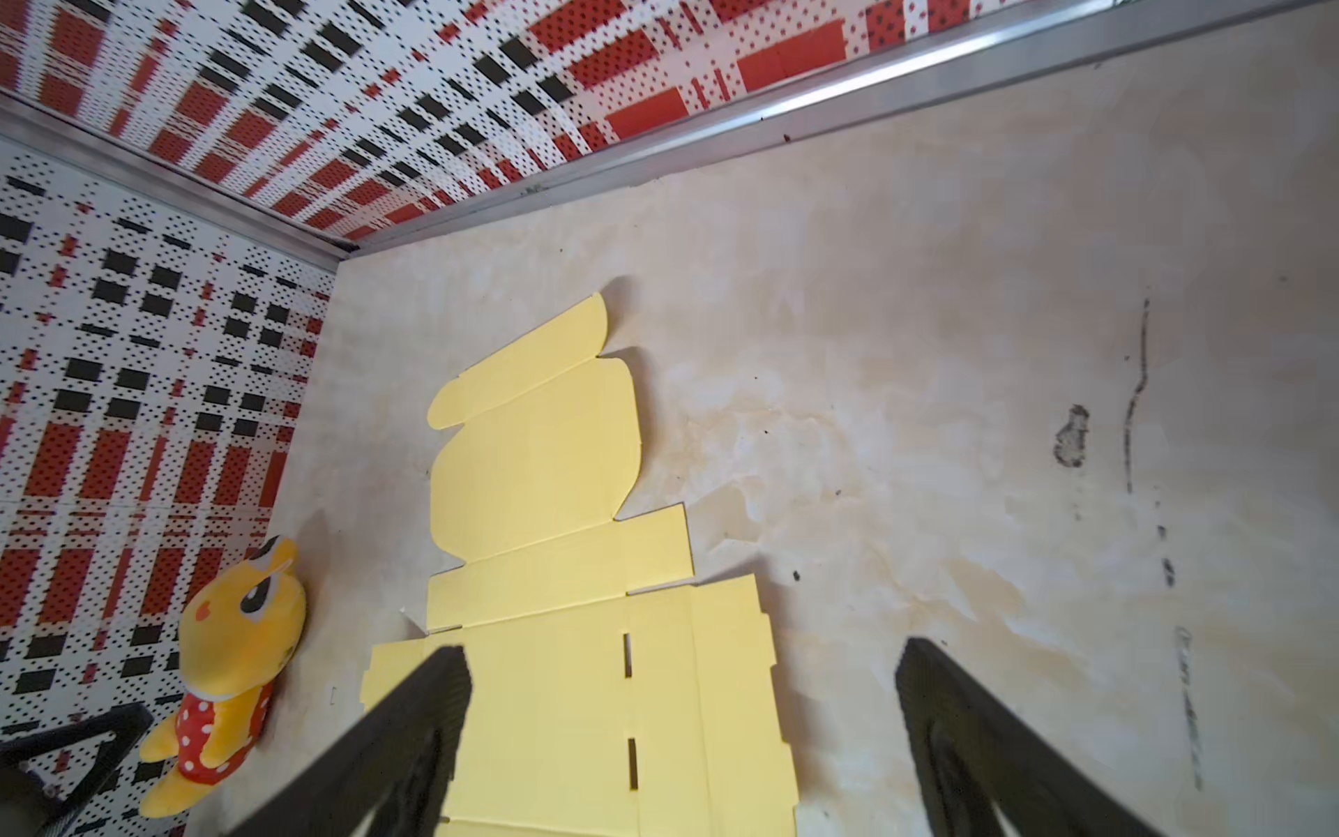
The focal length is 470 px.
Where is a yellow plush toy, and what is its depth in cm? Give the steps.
Pixel: (244, 617)
Edges: (181, 664), (269, 698)
Apparent size = √((269 − 181)² + (698 − 664)²) = 94 px
Physical size ≈ 7.8 cm
Distance from the camera = focal length × physical size / apparent size = 470 × 7.8 / 94 = 39.0 cm
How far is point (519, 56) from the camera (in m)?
0.327
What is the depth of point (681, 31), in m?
0.292
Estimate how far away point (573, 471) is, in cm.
30.3
